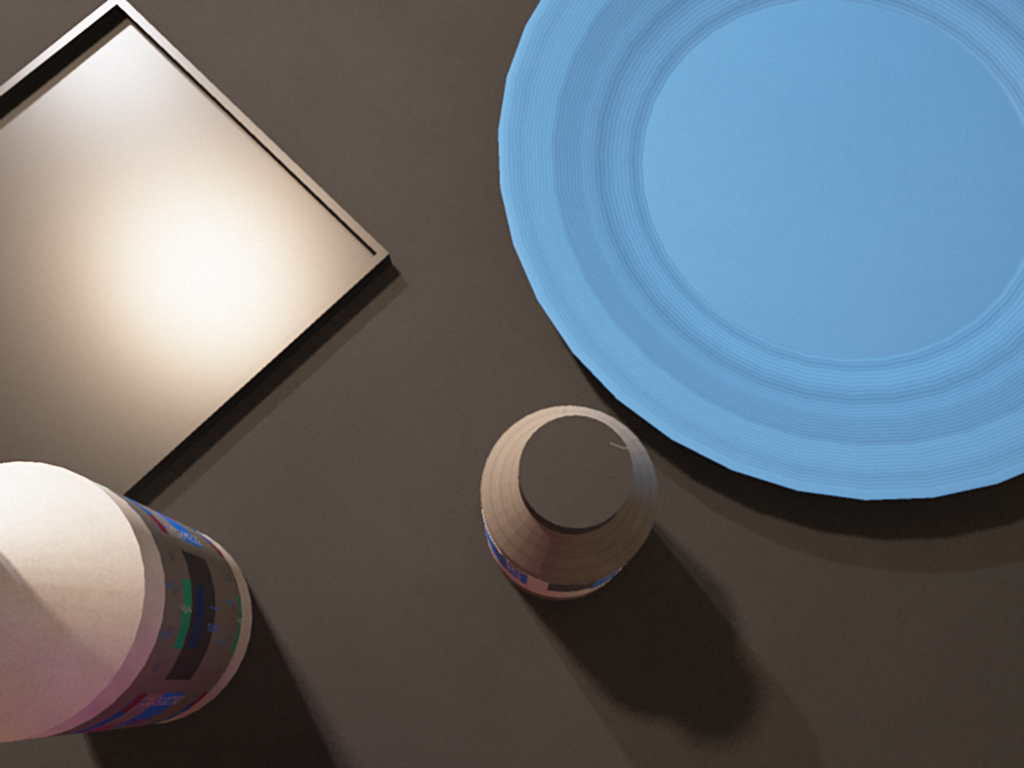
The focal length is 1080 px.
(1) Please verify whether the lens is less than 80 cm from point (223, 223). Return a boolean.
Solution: true
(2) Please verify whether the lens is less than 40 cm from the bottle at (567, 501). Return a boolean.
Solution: true
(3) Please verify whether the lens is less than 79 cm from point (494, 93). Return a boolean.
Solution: true
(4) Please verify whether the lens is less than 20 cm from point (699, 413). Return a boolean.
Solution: false
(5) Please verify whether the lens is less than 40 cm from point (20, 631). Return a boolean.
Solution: true
